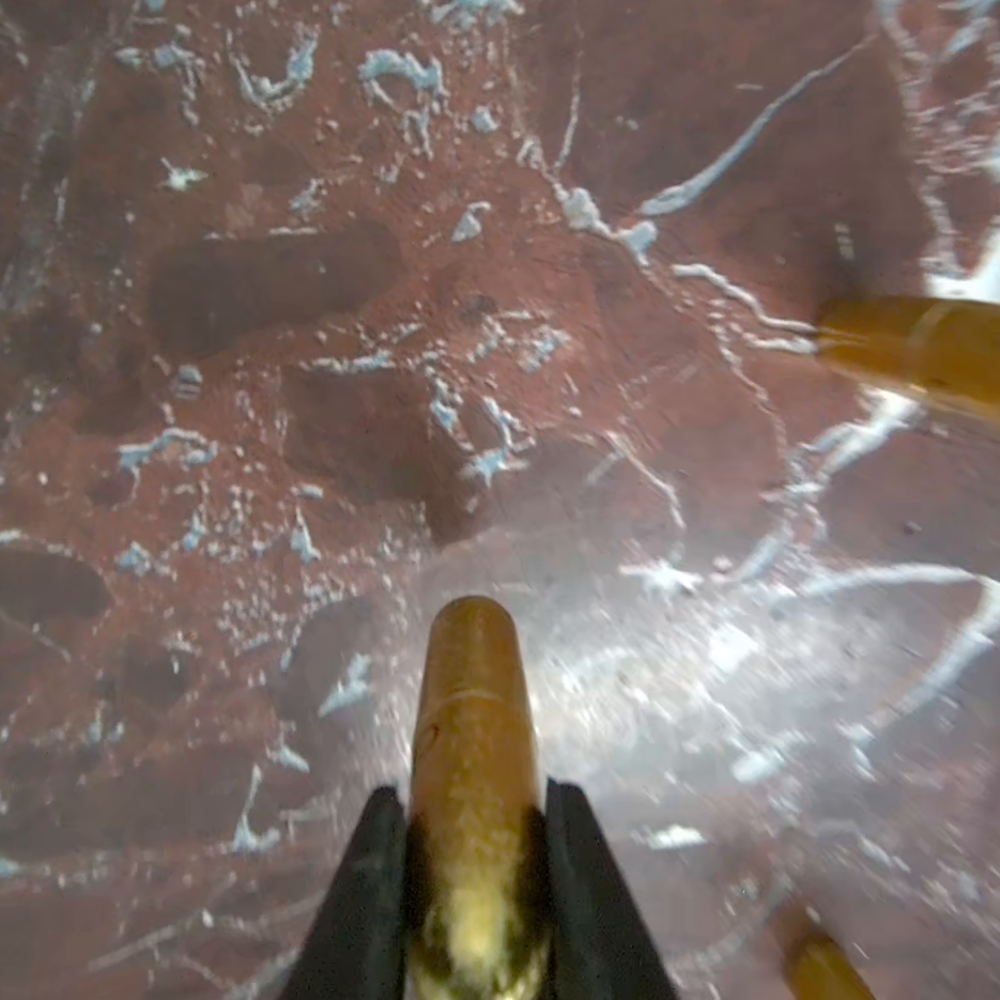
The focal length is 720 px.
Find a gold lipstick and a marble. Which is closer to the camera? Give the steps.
Gold lipstick: at (479, 920), depth ≈ 7.7 cm
Marble: at (166, 215), depth ≈ 14.8 cm
Comparison: 7.7 < 14.8
Answer: gold lipstick
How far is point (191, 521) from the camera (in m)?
0.16
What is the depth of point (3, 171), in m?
0.14
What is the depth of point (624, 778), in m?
0.18
